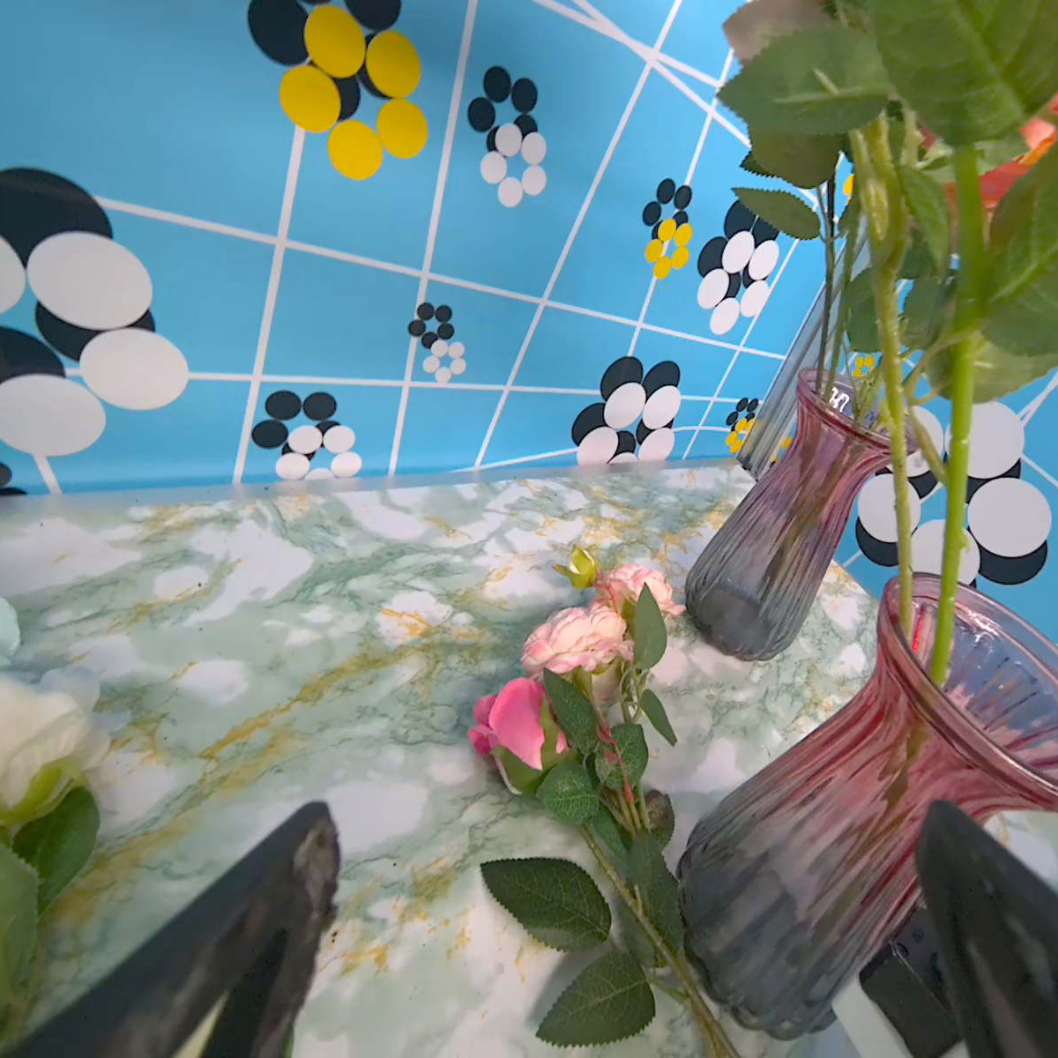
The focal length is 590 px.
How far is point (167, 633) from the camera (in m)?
0.35
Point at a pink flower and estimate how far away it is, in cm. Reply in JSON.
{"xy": [584, 637], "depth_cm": 39.0}
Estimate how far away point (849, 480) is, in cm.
42.6
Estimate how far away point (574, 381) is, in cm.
62.5
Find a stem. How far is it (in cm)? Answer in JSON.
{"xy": [972, 214], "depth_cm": 13.2}
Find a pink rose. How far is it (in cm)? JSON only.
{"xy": [619, 585], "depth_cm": 44.4}
